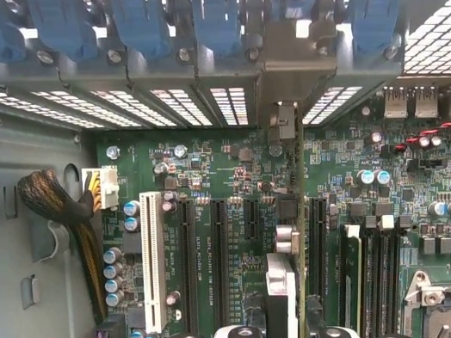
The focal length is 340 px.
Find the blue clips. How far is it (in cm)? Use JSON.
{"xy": [142, 24], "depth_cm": 8.5}
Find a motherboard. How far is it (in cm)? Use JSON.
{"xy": [201, 178], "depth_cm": 21.1}
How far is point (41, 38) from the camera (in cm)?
8.8
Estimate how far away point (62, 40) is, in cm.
8.9
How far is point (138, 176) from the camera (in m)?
0.210
